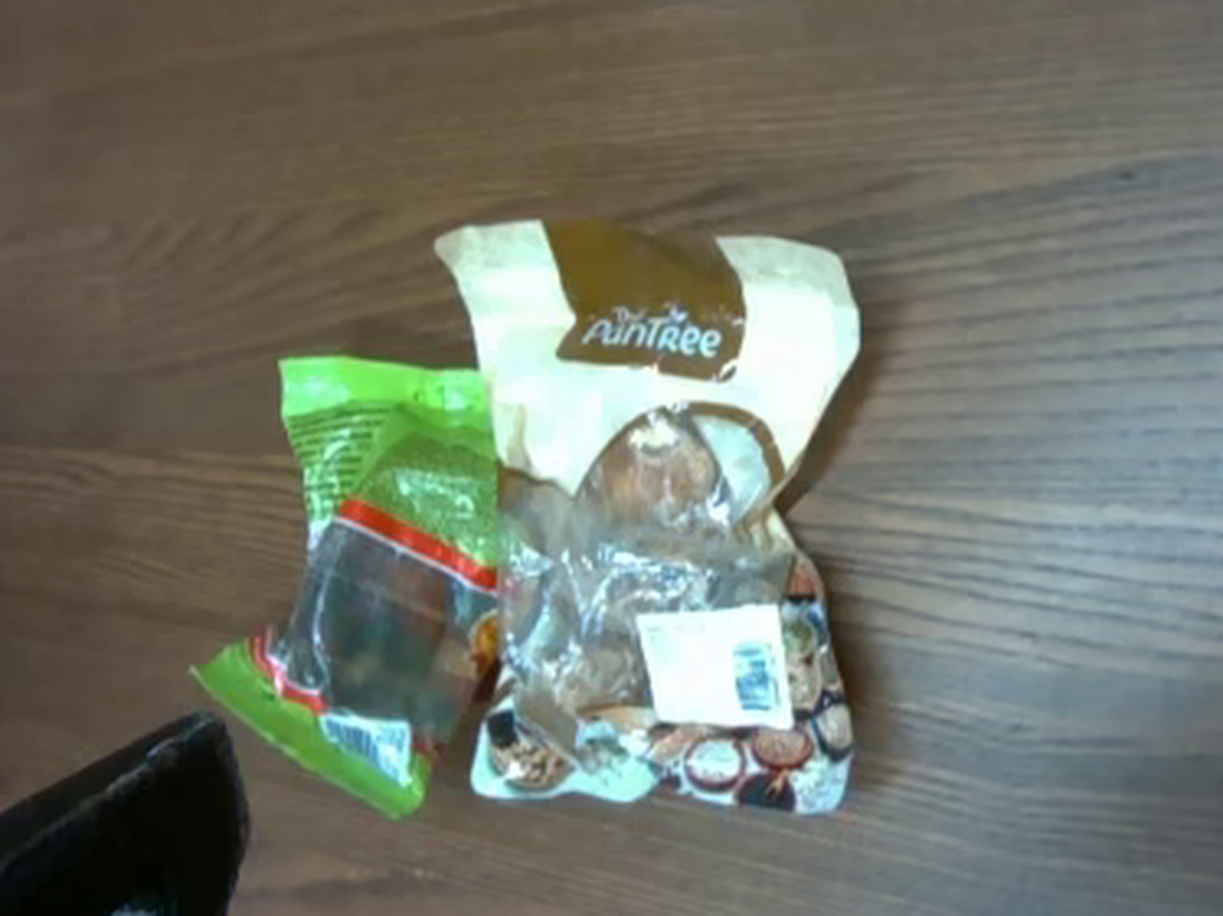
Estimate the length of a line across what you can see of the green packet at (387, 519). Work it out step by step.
Actual span ≈ 16.0 cm
Edge pixels: (315, 770), (430, 371)
Apparent span = √((430 − 315)² + (770 − 371)²) = 415 px
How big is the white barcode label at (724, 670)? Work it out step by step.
Actual span ≈ 4.5 cm
Edge pixels: (652, 677), (783, 665)
Apparent span = √((783 − 652)² + (677 − 665)²) = 132 px
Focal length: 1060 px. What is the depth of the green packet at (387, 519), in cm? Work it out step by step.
Depth = focal length × actual span / apparent span = 1060 × 16.0 / 415 = 40.9 cm
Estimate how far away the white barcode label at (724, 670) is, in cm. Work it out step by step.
Depth = focal length × actual span / apparent span = 1060 × 4.5 / 132 = 36.1 cm
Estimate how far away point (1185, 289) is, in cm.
35.2
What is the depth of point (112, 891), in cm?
7.7
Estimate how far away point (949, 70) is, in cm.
39.9
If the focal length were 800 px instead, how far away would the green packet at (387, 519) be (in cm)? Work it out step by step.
Depth = focal length × actual span / apparent span = 800 × 16.0 / 415 = 30.8 cm
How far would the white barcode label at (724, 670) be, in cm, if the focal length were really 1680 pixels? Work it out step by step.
Depth = focal length × actual span / apparent span = 1680 × 4.5 / 132 = 57.3 cm
